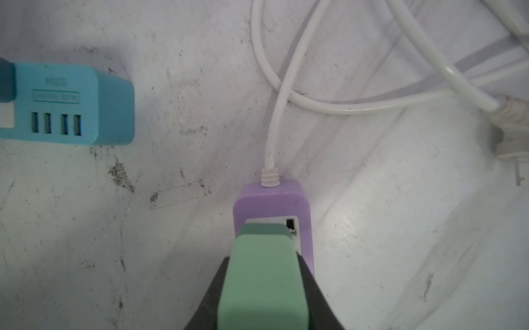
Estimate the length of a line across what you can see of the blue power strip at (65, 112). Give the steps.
Actual size: about 4.9 cm
Edge pixels: (63, 143), (70, 64)
Size in the image = sqrt((70 - 63)^2 + (143 - 64)^2) = 79 px
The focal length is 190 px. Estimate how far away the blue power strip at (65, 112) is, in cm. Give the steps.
Depth = focal length * actual size / size in the image = 190 * 4.9 / 79 = 11.8 cm
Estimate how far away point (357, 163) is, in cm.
13.9
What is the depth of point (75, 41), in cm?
15.0
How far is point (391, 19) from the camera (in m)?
0.129
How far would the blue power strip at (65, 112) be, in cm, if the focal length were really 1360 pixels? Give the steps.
Depth = focal length * actual size / size in the image = 1360 * 4.9 / 79 = 84.4 cm
